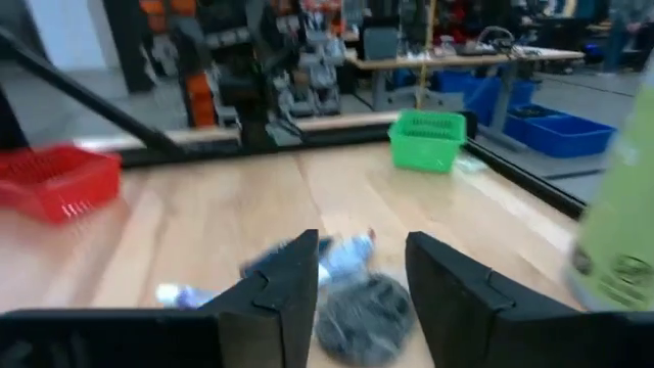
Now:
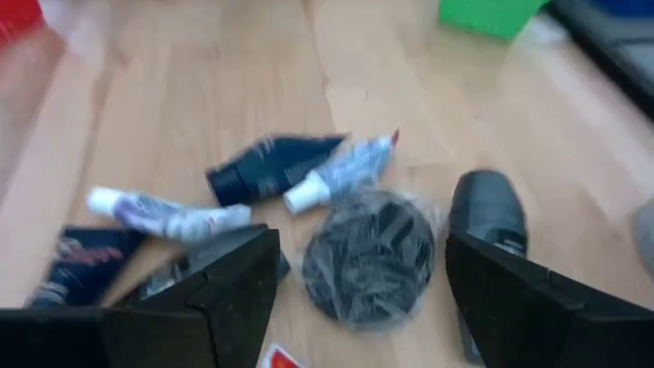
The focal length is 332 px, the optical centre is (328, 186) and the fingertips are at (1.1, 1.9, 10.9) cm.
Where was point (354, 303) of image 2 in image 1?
[355, 338]
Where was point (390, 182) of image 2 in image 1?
[374, 266]
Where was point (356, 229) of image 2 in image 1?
[351, 292]
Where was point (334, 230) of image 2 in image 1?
[337, 296]
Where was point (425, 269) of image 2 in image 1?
[406, 317]
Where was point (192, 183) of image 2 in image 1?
[228, 281]
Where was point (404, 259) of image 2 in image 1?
[388, 307]
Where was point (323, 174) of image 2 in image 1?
[323, 262]
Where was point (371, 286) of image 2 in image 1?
[367, 326]
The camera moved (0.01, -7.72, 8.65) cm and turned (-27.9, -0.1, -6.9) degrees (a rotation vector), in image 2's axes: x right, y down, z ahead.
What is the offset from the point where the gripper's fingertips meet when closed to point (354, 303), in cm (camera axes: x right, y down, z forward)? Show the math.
Same point in image 1: (355, 338)
Lens distortion: small
Corrected for the turn = (355, 338) rotated by (27.9, 0.1, 6.9) degrees = (346, 169)
Disparity in y = 169 - 303 = -134 px
Pixels from centre = 169 - 186 = -17 px
Depth = (focal length * move down - pixels from centre * move ahead) / disparity = (332 * (-7.72) - (-17) * 8.65) / (-134) = (-2563.04 - (-147.05)) / (-134) = -2415.99 / (-134) = 18.0 cm
Right of the camera = (x - centre x) * depth / focal length = (354 - 328) * 18.0 / 332 = 1.4 cm
Down from the camera = (y - centre y) * depth / focal length = (303 - 186) * 18.0 / 332 = 6.3 cm
From the fingertips = (right, down, depth) - fingertips = (1.4, 6.3, 18.0) - (1.1, 1.9, 10.9) = (0.3, 4.4, 7.1) cm
If I closed now, would that point be between the fingertips? no
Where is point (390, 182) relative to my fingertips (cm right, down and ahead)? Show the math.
Same point in image 1: (374, 266)
Lens distortion: small
Corrected for the turn = (374, 266) rotated by (27.9, 0.1, 6.9) degrees = (375, 107)
Disparity in y = 107 - 182 = -75 px
Pixels from centre = 107 - 186 = -79 px
Depth = (focal length * move down - pixels from centre * move ahead) / disparity = (332 * (-7.72) - (-79) * 8.65) / (-75) = (-2563.04 - (-683.35)) / (-75) = -1879.69 / (-75) = 25.1 cm
Right of the camera = (x - centre x) * depth / focal length = (390 - 328) * 25.1 / 332 = 4.7 cm
Down from the camera = (y - centre y) * depth / focal length = (182 - 186) * 25.1 / 332 = -0.3 cm
From the fingertips = (right, down, depth) - fingertips = (4.7, -0.3, 25.1) - (1.1, 1.9, 10.9) = (3.6, -2.2, 14.2) cm
If I closed now, would that point be between the fingertips? no
